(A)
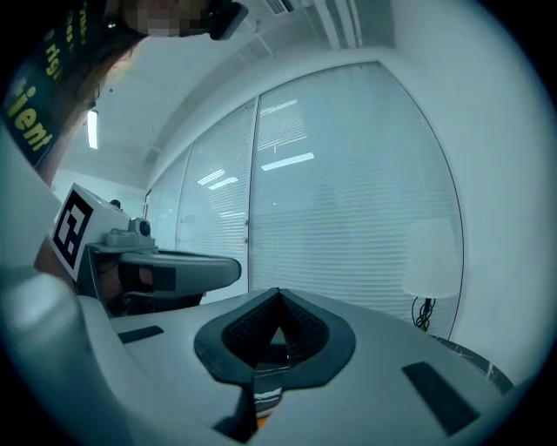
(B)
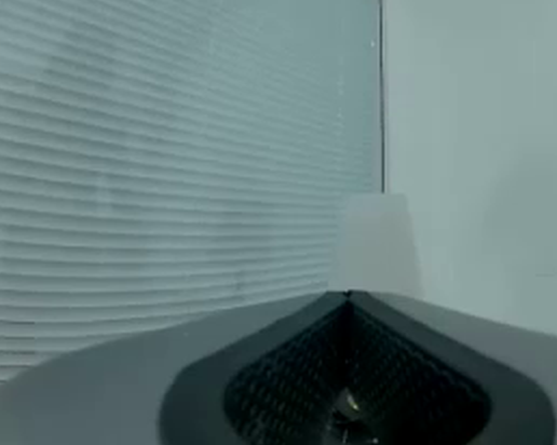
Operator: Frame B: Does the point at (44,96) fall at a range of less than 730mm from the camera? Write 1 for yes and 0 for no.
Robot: 1
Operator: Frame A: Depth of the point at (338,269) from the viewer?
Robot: roughly 532mm
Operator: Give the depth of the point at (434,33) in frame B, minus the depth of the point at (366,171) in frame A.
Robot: 502mm
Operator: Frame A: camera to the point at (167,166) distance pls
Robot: roughly 1958mm
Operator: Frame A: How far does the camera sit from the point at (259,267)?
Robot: roughly 720mm
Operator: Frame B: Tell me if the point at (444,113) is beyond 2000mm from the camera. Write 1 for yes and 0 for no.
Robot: 0
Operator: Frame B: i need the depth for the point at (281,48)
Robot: roughly 683mm
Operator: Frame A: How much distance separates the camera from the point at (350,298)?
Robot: roughly 485mm
